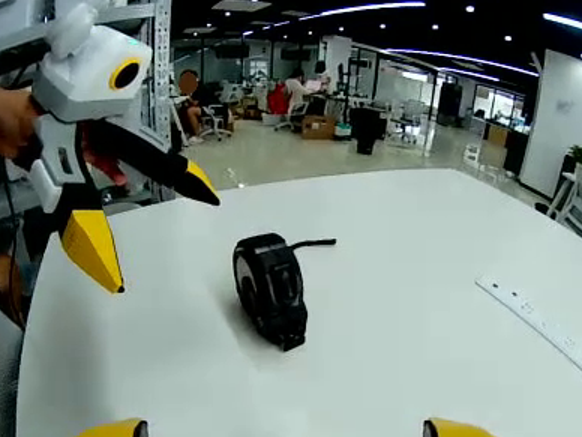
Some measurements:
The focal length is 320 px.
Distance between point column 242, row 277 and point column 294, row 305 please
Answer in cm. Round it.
~6 centimetres.
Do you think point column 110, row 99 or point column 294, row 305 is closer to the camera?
Point column 110, row 99.
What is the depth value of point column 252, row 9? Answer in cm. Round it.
~493 centimetres.
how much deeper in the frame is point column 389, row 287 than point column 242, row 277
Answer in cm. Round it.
~7 centimetres.
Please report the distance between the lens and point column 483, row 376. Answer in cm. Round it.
~24 centimetres.
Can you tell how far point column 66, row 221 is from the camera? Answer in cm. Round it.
~14 centimetres.
